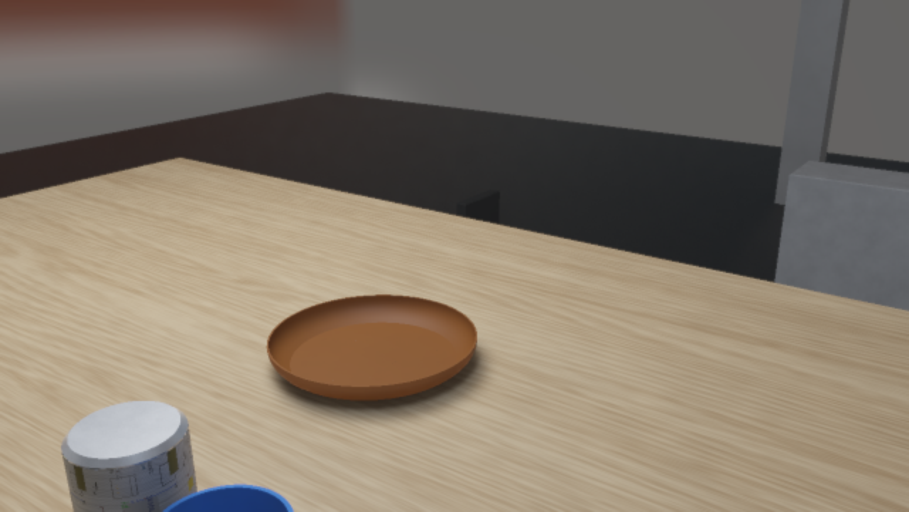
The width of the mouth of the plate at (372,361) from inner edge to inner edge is 20.4 cm.
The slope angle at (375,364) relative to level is 0°.
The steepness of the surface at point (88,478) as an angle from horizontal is 90°.
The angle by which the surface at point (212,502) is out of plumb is 3°.
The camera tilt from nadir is 70°.
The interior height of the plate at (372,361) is 2.4 cm.
